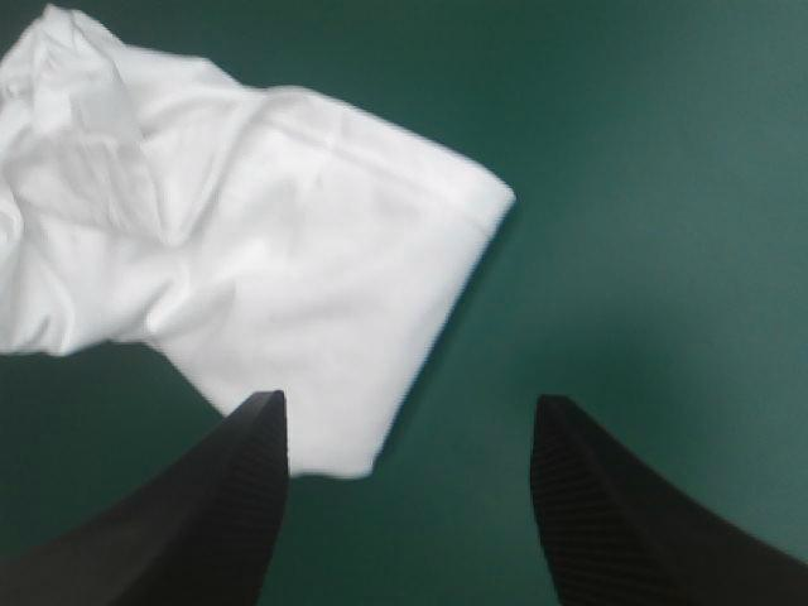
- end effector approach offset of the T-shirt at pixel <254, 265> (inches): 6.9
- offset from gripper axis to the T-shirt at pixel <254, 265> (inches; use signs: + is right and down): (-2.8, 1.1)
